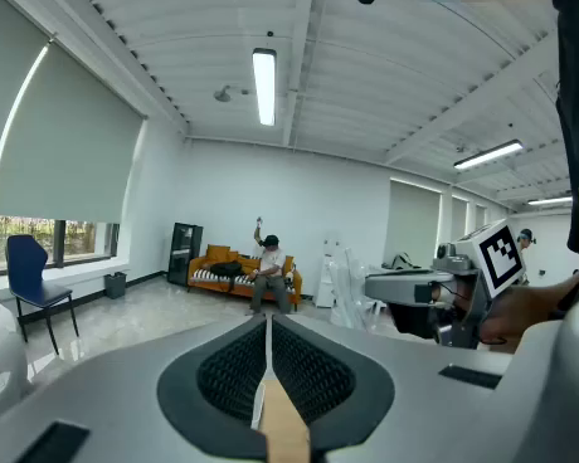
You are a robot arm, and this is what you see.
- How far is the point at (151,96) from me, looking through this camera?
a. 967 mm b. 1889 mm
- b
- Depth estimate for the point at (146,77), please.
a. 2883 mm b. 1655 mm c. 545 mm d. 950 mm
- b
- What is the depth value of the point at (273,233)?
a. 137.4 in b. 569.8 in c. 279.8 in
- a
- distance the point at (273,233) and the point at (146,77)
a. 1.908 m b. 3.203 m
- b
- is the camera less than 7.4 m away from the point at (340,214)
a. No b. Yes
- b
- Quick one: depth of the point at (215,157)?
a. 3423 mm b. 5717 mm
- a
